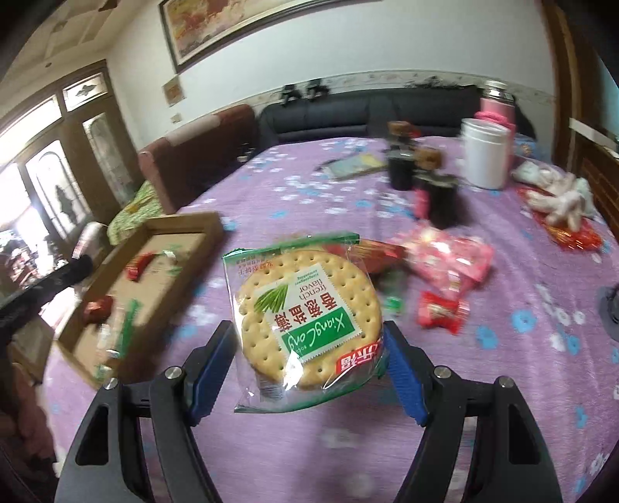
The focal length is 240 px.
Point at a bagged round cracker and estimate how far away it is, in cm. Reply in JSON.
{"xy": [308, 320], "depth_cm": 10.9}
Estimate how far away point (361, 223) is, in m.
0.294
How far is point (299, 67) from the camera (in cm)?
128.2
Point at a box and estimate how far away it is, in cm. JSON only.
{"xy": [200, 242], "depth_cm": 29.9}
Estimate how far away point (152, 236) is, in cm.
40.7
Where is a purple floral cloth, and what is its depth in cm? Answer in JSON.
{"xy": [358, 451], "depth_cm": 11.8}
